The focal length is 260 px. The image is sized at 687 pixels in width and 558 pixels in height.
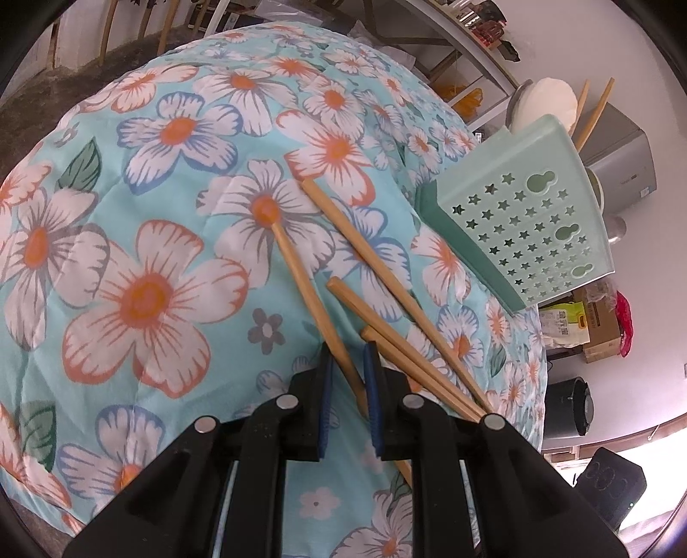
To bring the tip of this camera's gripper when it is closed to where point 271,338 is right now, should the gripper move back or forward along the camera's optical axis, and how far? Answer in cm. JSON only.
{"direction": "back", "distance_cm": 3.0}

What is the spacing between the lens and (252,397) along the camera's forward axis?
0.291 ft

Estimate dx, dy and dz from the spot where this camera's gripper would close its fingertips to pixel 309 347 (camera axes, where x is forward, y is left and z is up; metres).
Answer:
(-0.022, 0.014, 0.011)

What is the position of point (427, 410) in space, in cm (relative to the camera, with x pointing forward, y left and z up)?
(7.5, -2.7, -3.8)

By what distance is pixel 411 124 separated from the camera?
0.25m

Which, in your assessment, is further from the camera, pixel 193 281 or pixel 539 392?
pixel 539 392

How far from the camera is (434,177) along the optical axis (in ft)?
0.83

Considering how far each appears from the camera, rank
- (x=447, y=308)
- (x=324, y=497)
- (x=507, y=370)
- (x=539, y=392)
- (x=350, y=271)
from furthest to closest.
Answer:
(x=539, y=392) → (x=507, y=370) → (x=447, y=308) → (x=350, y=271) → (x=324, y=497)

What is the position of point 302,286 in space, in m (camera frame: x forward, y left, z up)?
(0.111, 0.017, 0.001)

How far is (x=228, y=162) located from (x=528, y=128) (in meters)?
0.19

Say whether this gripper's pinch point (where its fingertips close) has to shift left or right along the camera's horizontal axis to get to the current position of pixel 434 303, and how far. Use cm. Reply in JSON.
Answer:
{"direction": "right", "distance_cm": 6.0}

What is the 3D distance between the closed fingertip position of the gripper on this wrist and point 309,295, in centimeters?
4.0

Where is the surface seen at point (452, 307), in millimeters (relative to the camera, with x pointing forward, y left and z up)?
(179, -79, -13)

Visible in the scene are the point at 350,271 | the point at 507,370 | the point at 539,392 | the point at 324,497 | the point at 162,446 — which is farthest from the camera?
the point at 539,392

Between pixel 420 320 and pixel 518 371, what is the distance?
0.17 meters

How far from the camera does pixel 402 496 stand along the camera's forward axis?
11.1 cm

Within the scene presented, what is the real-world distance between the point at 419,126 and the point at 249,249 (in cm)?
27.4

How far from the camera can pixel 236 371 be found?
88 millimetres

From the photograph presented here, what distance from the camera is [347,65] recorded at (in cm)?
21.6

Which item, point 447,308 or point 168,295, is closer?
point 168,295

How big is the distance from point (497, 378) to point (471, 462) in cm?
16.7

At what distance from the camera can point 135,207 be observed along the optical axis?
0.08m

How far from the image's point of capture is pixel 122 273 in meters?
0.07

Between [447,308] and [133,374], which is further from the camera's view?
[447,308]

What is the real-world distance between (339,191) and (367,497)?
0.17 metres

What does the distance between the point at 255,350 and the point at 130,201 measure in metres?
0.08

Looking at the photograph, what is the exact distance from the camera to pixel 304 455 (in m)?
0.07
